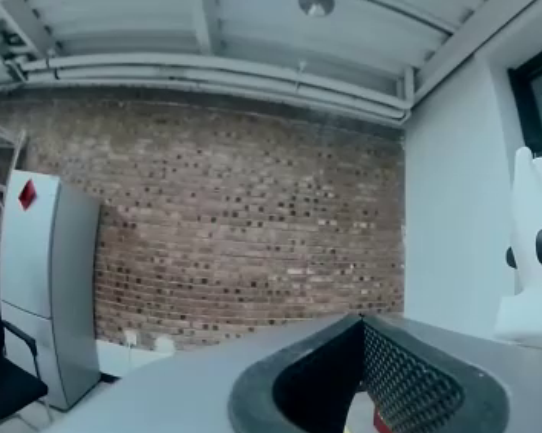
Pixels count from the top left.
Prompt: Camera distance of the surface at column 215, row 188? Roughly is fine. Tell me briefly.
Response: About 187 centimeters from the camera.

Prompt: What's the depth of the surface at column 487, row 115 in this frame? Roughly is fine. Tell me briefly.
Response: Somewhere near 88 centimeters.

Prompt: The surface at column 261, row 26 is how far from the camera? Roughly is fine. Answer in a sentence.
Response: I'd say 150 centimeters.

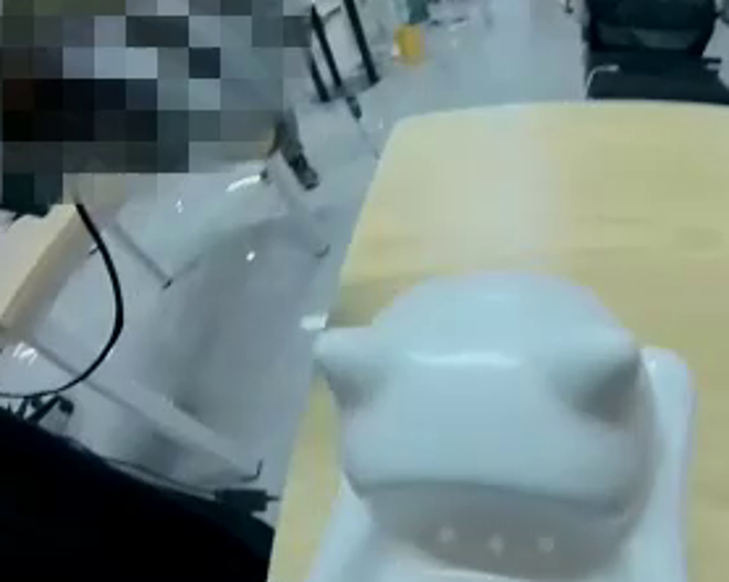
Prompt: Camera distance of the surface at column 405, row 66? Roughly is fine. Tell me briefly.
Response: About 290 centimeters from the camera.

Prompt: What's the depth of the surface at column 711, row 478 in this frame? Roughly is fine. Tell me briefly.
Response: Somewhere near 11 centimeters.

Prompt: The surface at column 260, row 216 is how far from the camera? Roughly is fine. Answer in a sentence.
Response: I'd say 193 centimeters.

